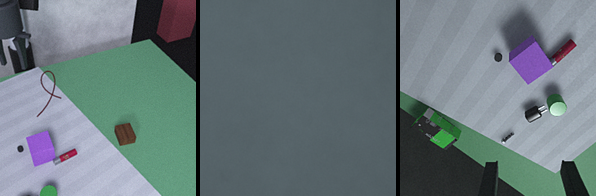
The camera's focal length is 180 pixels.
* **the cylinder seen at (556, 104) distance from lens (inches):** 14.5
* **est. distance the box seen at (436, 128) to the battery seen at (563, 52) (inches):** 12.7
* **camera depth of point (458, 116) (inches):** 17.5
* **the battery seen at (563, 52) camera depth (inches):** 13.0
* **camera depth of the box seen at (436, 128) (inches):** 16.7
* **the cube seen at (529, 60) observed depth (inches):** 11.9
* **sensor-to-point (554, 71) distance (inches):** 14.5
